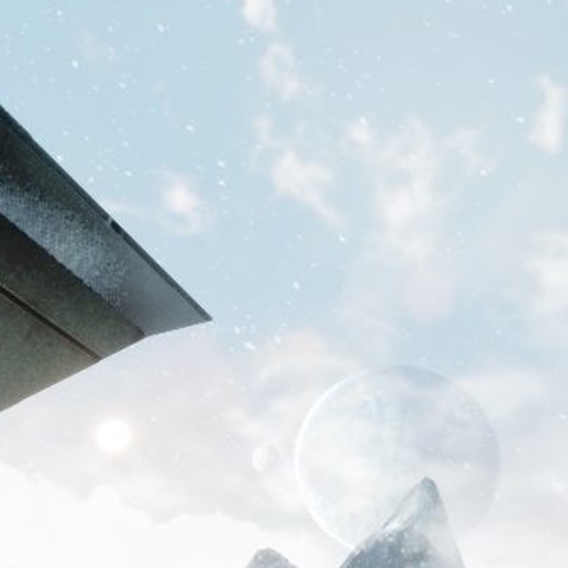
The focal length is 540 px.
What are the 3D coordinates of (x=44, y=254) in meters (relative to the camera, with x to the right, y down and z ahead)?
(-0.43, -0.05, 1.09)

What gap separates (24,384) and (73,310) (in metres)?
0.18

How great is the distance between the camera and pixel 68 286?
1.11 meters

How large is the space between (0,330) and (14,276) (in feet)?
0.34

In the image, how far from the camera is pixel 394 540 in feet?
218

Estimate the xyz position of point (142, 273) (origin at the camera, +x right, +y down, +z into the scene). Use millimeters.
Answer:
(-262, -13, 1101)

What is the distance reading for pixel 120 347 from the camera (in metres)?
1.18

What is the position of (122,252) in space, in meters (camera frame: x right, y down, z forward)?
(-0.29, -0.05, 1.07)

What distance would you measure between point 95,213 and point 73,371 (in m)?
0.30

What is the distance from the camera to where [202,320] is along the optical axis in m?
1.19

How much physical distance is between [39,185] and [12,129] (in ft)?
0.33

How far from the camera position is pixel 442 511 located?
232 feet

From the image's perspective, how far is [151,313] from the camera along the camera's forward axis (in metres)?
1.19

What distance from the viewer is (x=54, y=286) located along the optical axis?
1083 mm

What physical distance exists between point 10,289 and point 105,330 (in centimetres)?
20

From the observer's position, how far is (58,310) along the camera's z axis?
107cm

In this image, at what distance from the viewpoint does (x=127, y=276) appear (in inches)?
43.8
